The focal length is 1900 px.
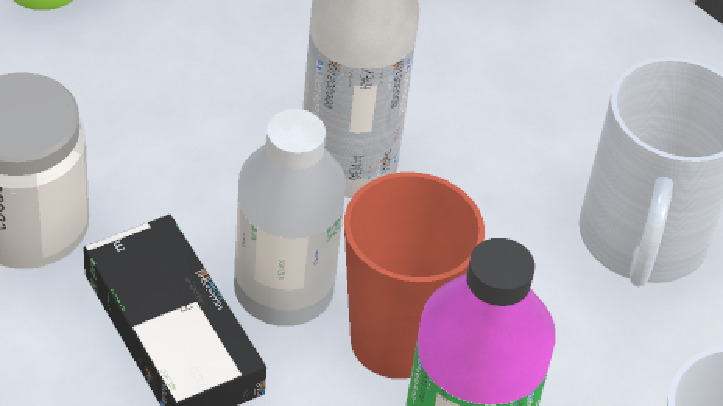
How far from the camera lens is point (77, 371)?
102.1 cm

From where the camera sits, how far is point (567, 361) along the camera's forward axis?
41.40 inches

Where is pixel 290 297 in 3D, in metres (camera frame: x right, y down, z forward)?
(-0.038, 0.051, 1.031)

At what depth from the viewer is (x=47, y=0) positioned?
3.821ft

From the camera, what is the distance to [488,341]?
0.888 m

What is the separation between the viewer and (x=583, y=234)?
3.623 feet

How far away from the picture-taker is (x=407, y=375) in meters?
1.033

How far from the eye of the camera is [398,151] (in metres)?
1.111

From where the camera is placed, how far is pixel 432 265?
1.033 meters

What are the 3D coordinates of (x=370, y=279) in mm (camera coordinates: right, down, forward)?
(4, 39, 963)

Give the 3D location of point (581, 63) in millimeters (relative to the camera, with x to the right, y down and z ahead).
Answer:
(138, -88, 1199)

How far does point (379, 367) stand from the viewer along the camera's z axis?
3.377 feet
